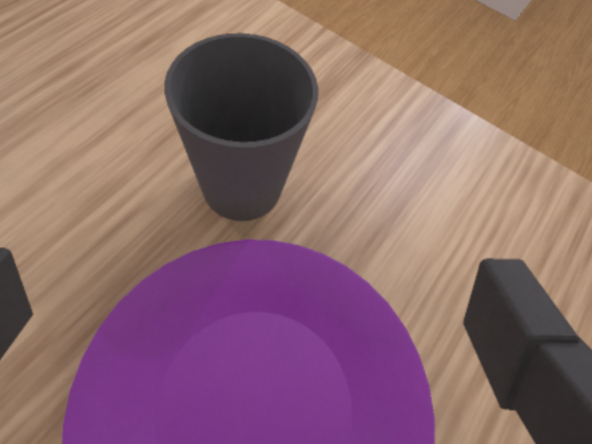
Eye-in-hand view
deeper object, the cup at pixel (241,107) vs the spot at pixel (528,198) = The spot at pixel (528,198).
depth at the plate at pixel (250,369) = 26.0 cm.
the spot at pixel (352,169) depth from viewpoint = 33.8 cm.
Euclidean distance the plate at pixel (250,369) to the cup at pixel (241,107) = 16.2 cm.
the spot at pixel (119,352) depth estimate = 24.6 cm.
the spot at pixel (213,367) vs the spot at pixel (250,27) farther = The spot at pixel (250,27).
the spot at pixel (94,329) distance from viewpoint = 26.4 cm.
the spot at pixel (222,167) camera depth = 23.7 cm.
